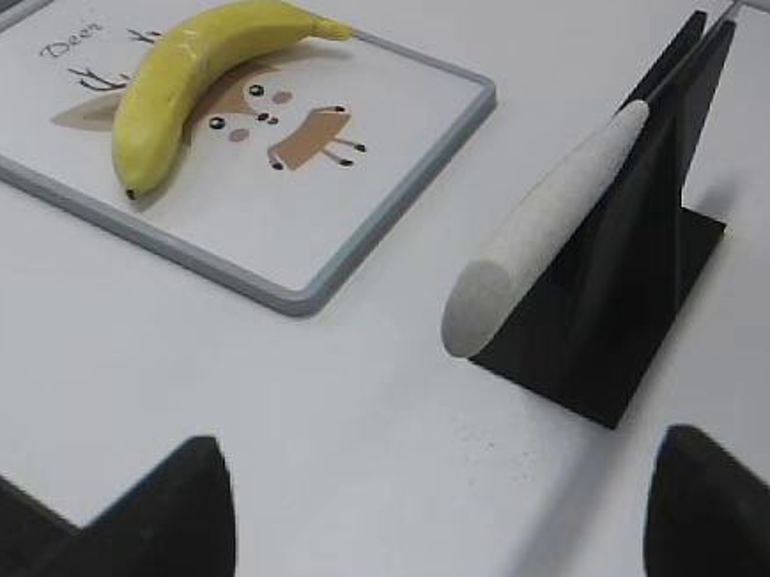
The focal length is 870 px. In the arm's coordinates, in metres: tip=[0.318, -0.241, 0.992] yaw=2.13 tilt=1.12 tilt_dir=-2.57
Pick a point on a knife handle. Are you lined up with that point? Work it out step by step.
Knife handle: at (551, 222)
Where the gripper would land if lowered vertically: below the picture
Error right in the picture: about 0.036 m
Error up in the picture: about 0.142 m
Picture right, in the arm's axes = (cos(yaw), sin(yaw)) = (cos(2.13), sin(2.13)) = (-0.531, 0.848)
Picture up, in the arm's axes = (-sin(yaw), cos(yaw)) = (-0.848, -0.531)
Move = error right * picture right + error up * picture up = 0.036 * (-0.531, 0.848) + 0.142 * (-0.848, -0.531) = (-0.140, -0.045) m
Target = tip + move = (0.318, -0.241) + (-0.140, -0.045) = (0.178, -0.286) m
Length of the move = sqrt((-0.140)^2 + (-0.045)^2) = 0.147 m
Lined up (within 0.02 m)? 0.147 >= 0.02, so no
